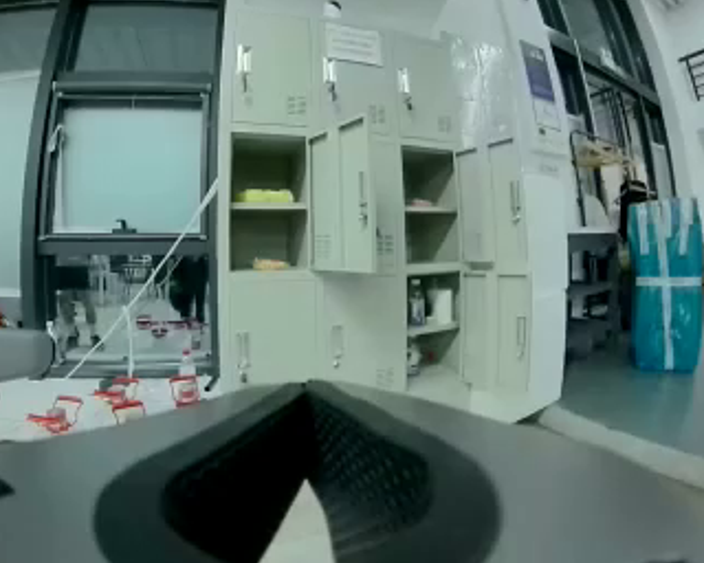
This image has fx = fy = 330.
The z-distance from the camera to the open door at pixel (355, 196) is 0.86 meters.
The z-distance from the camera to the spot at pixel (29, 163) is 1.07 meters.
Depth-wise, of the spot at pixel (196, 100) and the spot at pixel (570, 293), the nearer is the spot at pixel (196, 100).
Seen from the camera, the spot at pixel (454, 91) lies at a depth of 1.18 meters.
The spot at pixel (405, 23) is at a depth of 1.57 meters.
